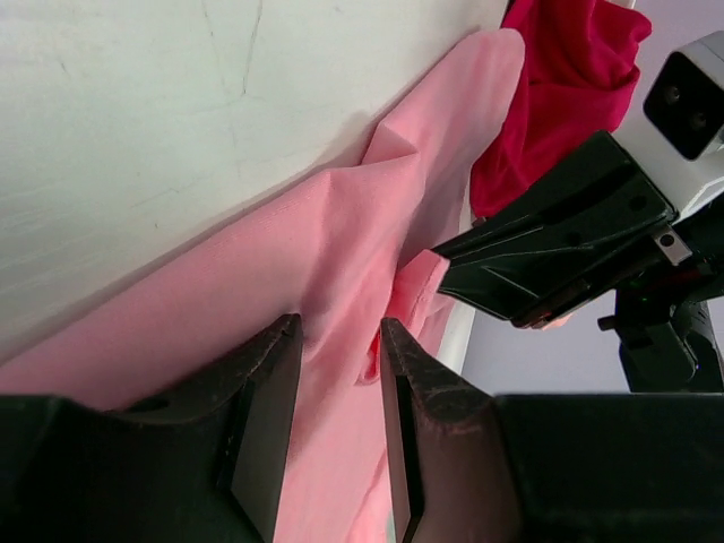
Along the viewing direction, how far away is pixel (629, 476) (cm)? 3.1
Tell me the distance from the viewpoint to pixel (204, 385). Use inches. 3.4
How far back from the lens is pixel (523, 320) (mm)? 262
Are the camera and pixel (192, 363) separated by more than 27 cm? No
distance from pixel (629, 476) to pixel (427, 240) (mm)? 251
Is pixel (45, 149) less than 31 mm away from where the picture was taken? No
